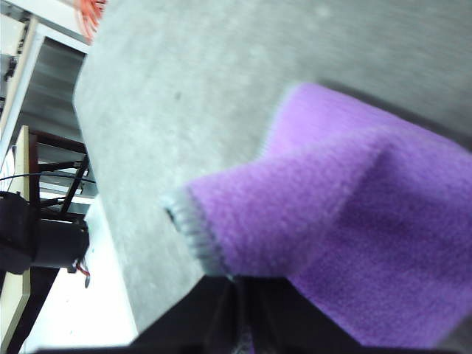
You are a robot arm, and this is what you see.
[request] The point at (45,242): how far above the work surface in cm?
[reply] 4.9 cm.
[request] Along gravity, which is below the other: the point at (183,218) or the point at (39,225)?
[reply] The point at (39,225).
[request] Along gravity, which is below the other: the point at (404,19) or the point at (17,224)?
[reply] The point at (404,19).
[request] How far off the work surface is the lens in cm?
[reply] 15.2 cm.
